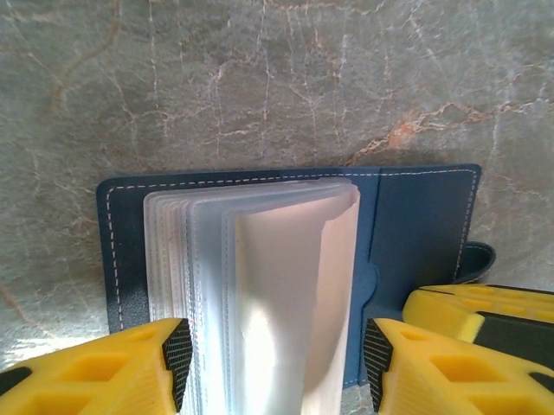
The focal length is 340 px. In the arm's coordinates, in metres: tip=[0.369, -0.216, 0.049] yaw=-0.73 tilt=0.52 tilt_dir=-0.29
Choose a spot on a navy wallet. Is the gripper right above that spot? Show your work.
Navy wallet: at (416, 234)
Going straight down, the gripper lands at: (256, 309)
Error right in the image ≈ 0.085 m
Error up in the image ≈ 0.007 m
Image right, in the arm's axes = (cos(yaw), sin(yaw)) = (cos(-0.73), sin(-0.73)) = (0.745, -0.667)
Image up, in the arm's axes = (-sin(yaw), cos(yaw)) = (0.667, 0.745)
Move = error right × image right + error up × image up = 0.085 × (0.745, -0.667) + 0.007 × (0.667, 0.745) = (0.068, -0.051) m
Target = tip + move = (0.369, -0.216) + (0.068, -0.051) = (0.437, -0.267) m
Length of the move = √(0.068² + (-0.051)²) = 0.085 m
Lined up (within 0.02 m)? 0.085 ≥ 0.02, so no
